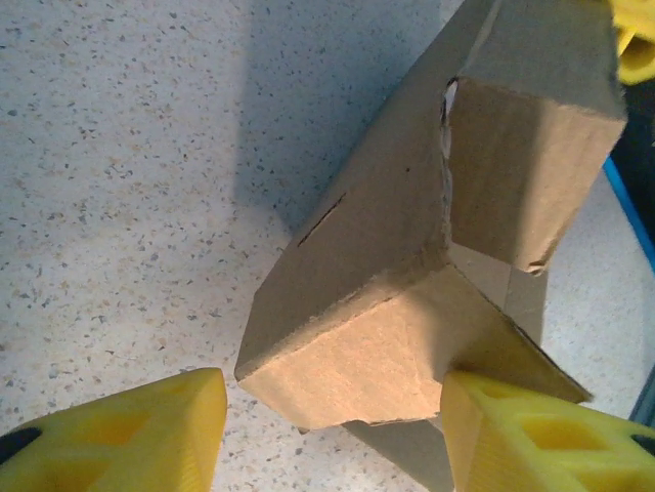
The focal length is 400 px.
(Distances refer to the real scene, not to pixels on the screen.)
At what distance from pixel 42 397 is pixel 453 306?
0.559 ft

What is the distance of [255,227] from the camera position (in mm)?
231

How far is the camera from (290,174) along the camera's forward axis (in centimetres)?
25.4

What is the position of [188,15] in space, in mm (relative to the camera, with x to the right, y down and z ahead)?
(-86, -142, 245)

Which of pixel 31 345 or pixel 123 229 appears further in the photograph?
pixel 123 229

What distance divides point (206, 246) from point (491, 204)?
15.6 centimetres

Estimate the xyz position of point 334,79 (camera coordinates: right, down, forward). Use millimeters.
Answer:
(5, -125, 298)

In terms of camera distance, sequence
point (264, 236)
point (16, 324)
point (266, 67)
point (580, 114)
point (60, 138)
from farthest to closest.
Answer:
point (266, 67)
point (264, 236)
point (60, 138)
point (16, 324)
point (580, 114)

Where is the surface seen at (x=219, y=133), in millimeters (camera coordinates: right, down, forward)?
(-64, -66, 235)

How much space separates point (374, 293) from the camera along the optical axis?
3.28 inches

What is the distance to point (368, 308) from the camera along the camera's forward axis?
0.283ft

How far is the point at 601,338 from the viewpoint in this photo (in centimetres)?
41.0

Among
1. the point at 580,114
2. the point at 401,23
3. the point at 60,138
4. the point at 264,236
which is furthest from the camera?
the point at 401,23

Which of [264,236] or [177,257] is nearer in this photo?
[177,257]

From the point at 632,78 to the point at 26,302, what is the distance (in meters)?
0.249

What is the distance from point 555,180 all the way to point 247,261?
0.166 m

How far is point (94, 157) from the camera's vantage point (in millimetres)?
194

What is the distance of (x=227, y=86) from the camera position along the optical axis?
0.247 m

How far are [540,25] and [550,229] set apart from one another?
62mm

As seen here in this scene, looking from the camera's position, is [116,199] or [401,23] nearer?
[116,199]

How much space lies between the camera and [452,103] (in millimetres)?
91

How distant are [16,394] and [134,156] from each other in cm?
11.8

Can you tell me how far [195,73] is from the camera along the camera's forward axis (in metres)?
0.237
